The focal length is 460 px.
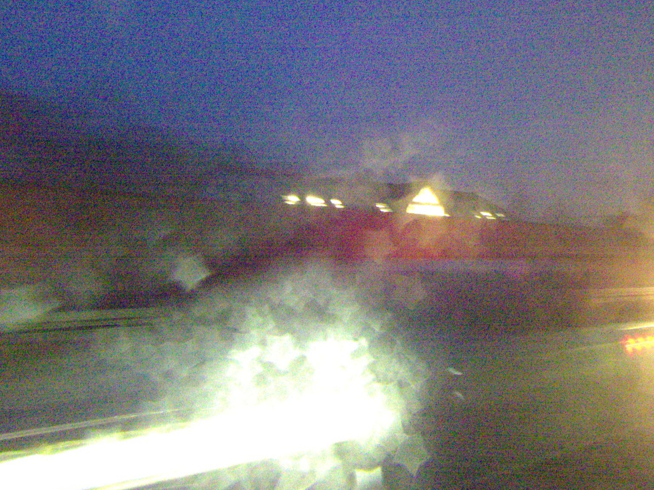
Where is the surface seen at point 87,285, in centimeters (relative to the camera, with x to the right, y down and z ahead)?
(-307, 50, 587)

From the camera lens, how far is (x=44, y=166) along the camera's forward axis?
5.61 m

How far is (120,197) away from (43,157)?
95 cm

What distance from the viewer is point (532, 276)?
365 centimetres

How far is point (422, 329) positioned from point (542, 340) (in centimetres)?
76

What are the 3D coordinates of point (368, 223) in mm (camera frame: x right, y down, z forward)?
(743, -366, 8073)

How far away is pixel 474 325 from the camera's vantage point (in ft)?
10.1

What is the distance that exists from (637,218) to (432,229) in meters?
6.37

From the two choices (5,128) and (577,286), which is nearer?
(577,286)

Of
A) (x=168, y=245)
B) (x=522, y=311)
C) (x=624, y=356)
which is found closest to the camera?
(x=522, y=311)

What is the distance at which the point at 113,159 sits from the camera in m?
6.00

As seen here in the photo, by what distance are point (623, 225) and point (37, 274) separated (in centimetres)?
1254

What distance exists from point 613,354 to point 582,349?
365 millimetres

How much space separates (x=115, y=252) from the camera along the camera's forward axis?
6.03 meters

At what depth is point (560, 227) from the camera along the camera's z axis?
10898mm

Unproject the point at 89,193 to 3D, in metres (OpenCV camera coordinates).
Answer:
(-3.03, -0.63, 5.87)

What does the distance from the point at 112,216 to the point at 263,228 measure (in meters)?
2.13

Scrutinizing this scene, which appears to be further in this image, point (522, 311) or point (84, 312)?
point (84, 312)

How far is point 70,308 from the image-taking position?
5.78 meters

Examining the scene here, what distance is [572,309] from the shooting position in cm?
324

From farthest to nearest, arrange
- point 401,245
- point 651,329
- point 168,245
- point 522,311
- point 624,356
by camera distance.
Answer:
point 401,245, point 168,245, point 651,329, point 624,356, point 522,311

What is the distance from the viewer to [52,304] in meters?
5.68

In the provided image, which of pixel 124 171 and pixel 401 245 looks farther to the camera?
pixel 401 245
